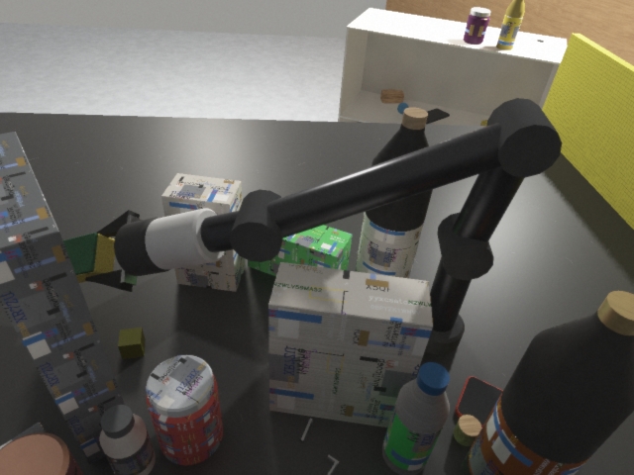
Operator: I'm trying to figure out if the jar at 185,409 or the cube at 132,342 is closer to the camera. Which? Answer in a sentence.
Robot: Between the jar at 185,409 and the cube at 132,342, the one that comes first in depth is the jar.
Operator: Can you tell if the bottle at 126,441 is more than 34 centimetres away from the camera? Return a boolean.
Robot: true
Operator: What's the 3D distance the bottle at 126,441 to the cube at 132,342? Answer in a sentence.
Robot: The direct distance between the bottle at 126,441 and the cube at 132,342 works out to 17.5 centimetres.
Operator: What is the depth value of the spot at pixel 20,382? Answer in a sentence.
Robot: The spot at pixel 20,382 is at a depth of 60.1 centimetres.
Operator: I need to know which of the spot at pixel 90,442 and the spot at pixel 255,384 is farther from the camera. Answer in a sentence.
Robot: Between the spot at pixel 90,442 and the spot at pixel 255,384, the greater distance from the camera belongs to the spot at pixel 255,384.
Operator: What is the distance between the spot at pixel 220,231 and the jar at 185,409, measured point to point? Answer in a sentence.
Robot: In the real scene, the spot at pixel 220,231 and the jar at 185,409 are separated by 19.9 centimetres, point to point.
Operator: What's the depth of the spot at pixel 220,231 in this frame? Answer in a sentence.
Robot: The z-distance from the camera to the spot at pixel 220,231 is 54.7 centimetres.
